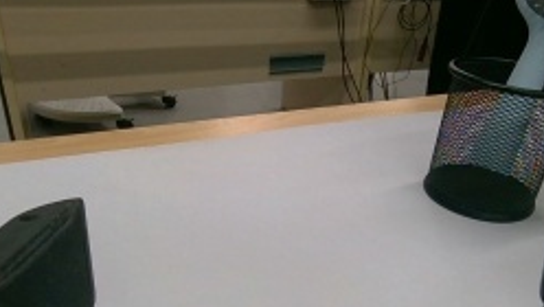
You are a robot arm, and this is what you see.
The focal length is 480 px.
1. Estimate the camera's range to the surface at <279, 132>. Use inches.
It's 18.5in away.
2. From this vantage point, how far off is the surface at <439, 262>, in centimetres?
The depth is 29.3cm.
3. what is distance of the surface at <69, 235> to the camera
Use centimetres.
8.1cm.
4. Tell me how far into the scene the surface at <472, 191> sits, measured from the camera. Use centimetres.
Depth: 34.2cm.
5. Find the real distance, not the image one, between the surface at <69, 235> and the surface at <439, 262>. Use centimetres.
Close to 26.0cm.
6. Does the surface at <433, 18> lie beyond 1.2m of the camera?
Yes.
